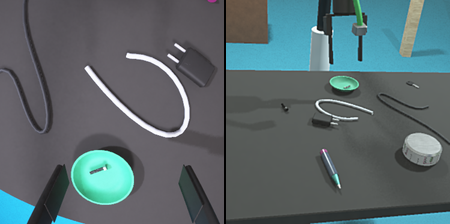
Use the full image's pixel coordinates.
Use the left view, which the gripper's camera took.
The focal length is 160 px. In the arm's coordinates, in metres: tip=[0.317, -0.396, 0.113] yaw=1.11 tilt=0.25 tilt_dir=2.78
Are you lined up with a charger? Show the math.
Charger: pixel (194, 66)
Spot straight below the gripper: (126, 136)
Error right in the picture ≈ 0.089 m
Error up in the picture ≈ 0.095 m
Picture right, in the arm's axes = (cos(yaw), sin(yaw)) = (cos(1.11), sin(1.11)) = (0.445, 0.896)
Picture up, in the arm's axes = (-sin(yaw), cos(yaw)) = (-0.896, 0.445)
Move = error right × picture right + error up × picture up = 0.089 × (0.445, 0.896) + 0.095 × (-0.896, 0.445) = (-0.046, 0.122) m
Target = tip + move = (0.317, -0.396) + (-0.046, 0.122) = (0.271, -0.274) m
Length of the move = √((-0.046)² + 0.122²) = 0.130 m
Lined up (within 0.02 m)? 0.130 ≥ 0.02, so no
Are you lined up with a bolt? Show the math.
Bolt: pixel (99, 169)
Spot straight below the gripper: (126, 136)
Error right in the picture ≈ -0.038 m
Error up in the picture ≈ -0.046 m
Picture right, in the arm's axes = (cos(yaw), sin(yaw)) = (cos(1.11), sin(1.11)) = (0.445, 0.896)
Picture up, in the arm's axes = (-sin(yaw), cos(yaw)) = (-0.896, 0.445)
Move = error right × picture right + error up × picture up = -0.038 × (0.445, 0.896) + (-0.046) × (-0.896, 0.445) = (0.024, -0.055) m
Target = tip + move = (0.317, -0.396) + (0.024, -0.055) = (0.341, -0.451) m
Length of the move = √(0.024² + (-0.055)²) = 0.060 m
Lined up (within 0.02 m)? 0.060 ≥ 0.02, so no
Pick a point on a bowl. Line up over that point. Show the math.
Bowl: pixel (102, 181)
Spot straight below the gripper: (126, 136)
Error right in the picture ≈ -0.036 m
Error up in the picture ≈ -0.068 m
Picture right, in the arm's axes = (cos(yaw), sin(yaw)) = (cos(1.11), sin(1.11)) = (0.445, 0.896)
Picture up, in the arm's axes = (-sin(yaw), cos(yaw)) = (-0.896, 0.445)
Move = error right × picture right + error up × picture up = -0.036 × (0.445, 0.896) + (-0.068) × (-0.896, 0.445) = (0.045, -0.063) m
Target = tip + move = (0.317, -0.396) + (0.045, -0.063) = (0.362, -0.459) m
Length of the move = √(0.045² + (-0.063)²) = 0.077 m
Lined up to begin with (within 0.02 m)? 0.077 ≥ 0.02, so no
